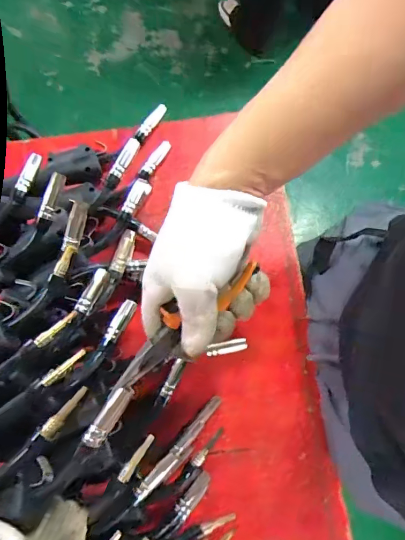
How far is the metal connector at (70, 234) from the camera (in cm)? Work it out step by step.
Opposite edges: (82, 201), (61, 278)
Actual size ≈ 8.2 cm
Size in pixels = √((82 − 61)² + (278 − 201)²) = 80 px
Focal length ≈ 420 px
Distance = focal length × actual size / size in pixels = 420 × 8.2 / 80 = 43.0 cm
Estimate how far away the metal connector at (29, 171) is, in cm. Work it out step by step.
Opposite edges: (36, 154), (20, 192)
Actual size ≈ 5.2 cm
Size in pixels = √((36 − 20)² + (192 − 154)²) = 41 px
Distance = focal length × actual size / size in pixels = 420 × 5.2 / 41 = 53.3 cm
